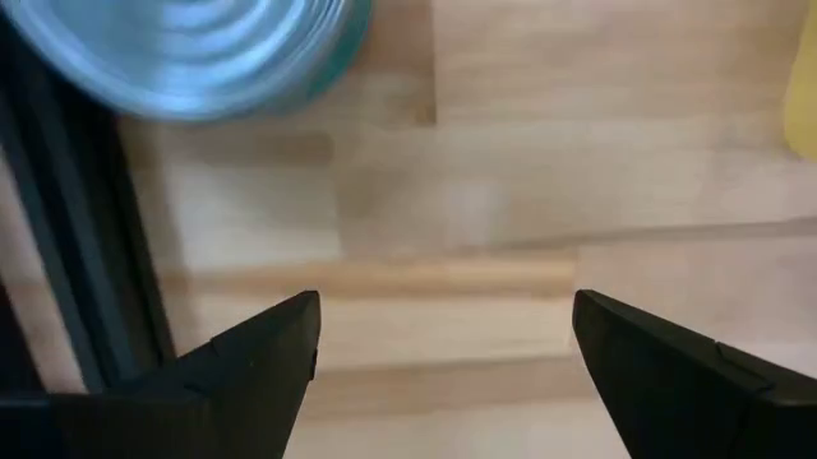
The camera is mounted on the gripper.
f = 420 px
the teal can lateral side: Left.
the teal can depth estimate: 9.3 centimeters.
